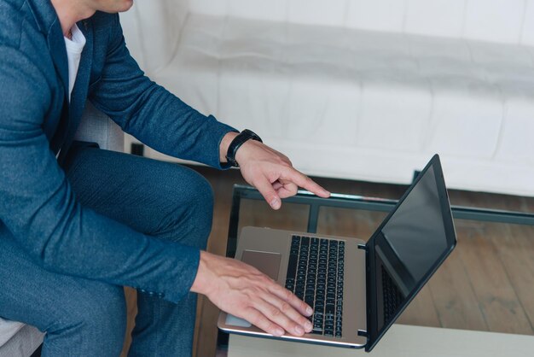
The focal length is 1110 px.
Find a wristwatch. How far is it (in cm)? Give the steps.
Location: (239, 143)
Endpoints: (228, 161), (252, 131)
Apparent size = √((252 - 228)² + (161 - 131)²) = 38 px
True size ≈ 7.1 cm
Distance = focal length · true size / apparent size = 1110 · 7.1 / 38 = 207.4 cm
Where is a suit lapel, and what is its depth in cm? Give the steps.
Location: (79, 88)
Endpoints: (60, 161), (89, 21)
Apparent size = √((89 - 60)² + (161 - 21)²) = 143 px
True size ≈ 24.3 cm
Distance = focal length · true size / apparent size = 1110 · 24.3 / 143 = 188.6 cm
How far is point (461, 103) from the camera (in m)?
2.742
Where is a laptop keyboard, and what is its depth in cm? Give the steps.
Location: (318, 280)
Endpoints: (309, 237), (331, 336)
Apparent size = √((331 - 309)² + (336 - 237)²) = 101 px
True size ≈ 17.2 cm
Distance = focal length · true size / apparent size = 1110 · 17.2 / 101 = 189.0 cm
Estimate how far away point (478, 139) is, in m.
2.775
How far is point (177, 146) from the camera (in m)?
2.071
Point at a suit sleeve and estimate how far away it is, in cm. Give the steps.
Location: (154, 109)
Endpoints: (103, 68), (224, 167)
Apparent size = √((224 - 103)² + (167 - 68)²) = 156 px
True size ≈ 29.4 cm
Distance = focal length · true size / apparent size = 1110 · 29.4 / 156 = 209.2 cm
